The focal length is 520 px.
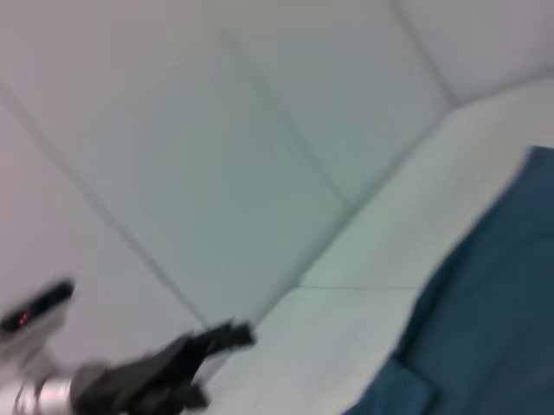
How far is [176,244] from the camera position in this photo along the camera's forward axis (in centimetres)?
95.5

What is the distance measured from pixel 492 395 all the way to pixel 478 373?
1.31 inches

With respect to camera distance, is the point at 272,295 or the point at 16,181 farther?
the point at 272,295

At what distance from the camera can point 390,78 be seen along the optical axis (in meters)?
1.223

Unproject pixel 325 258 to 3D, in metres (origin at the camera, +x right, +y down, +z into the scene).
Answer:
(0.081, 0.094, 0.992)

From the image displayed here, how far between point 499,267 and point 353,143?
596 millimetres

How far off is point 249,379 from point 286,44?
2.212 ft

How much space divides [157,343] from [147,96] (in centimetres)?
44.1

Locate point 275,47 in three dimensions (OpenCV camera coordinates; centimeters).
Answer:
(-1.4, -33.4, 108.7)

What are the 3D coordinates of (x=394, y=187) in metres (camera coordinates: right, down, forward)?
(0.222, -0.044, 1.042)

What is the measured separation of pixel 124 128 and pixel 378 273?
50.2 centimetres

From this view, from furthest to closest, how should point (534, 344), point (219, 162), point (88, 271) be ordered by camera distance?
point (219, 162) > point (88, 271) > point (534, 344)

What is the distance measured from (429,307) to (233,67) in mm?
636

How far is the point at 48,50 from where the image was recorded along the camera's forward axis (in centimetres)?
86.6

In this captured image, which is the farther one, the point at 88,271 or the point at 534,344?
the point at 88,271

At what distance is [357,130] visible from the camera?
3.841 ft

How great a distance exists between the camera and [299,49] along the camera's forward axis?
1113 millimetres

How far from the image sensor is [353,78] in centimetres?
117.4

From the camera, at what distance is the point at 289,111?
43.01 inches

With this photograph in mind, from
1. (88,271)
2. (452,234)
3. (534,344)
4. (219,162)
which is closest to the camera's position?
(534,344)

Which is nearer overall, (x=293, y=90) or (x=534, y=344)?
(x=534, y=344)

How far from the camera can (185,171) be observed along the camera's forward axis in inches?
38.35

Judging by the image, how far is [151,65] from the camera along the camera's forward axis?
0.951 metres
